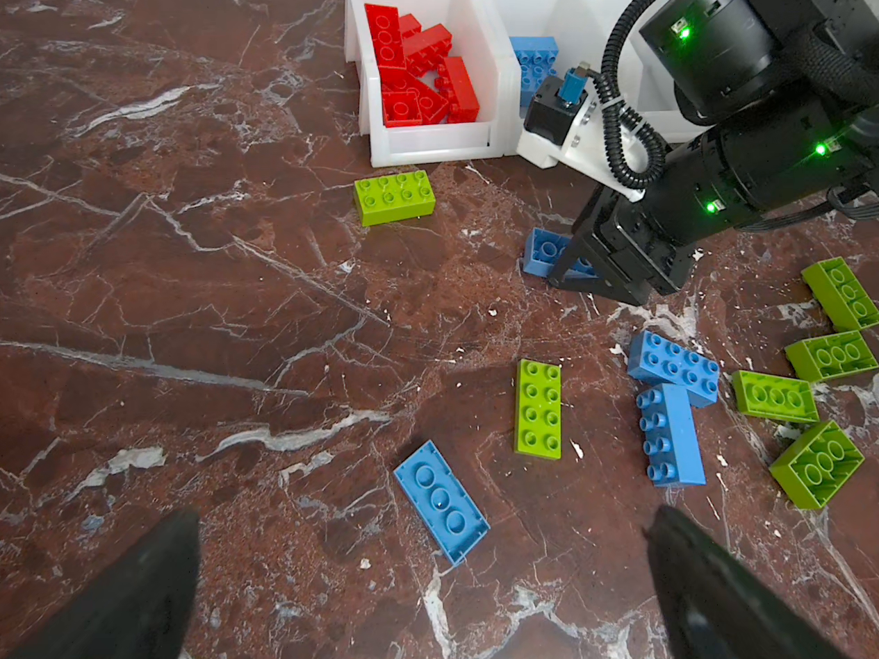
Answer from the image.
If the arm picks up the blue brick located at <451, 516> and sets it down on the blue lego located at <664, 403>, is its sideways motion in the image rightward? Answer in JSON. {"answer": "yes"}
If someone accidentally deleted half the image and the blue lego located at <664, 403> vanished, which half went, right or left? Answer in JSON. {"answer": "right"}
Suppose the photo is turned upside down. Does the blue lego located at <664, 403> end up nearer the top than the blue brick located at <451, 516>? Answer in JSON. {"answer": "no"}
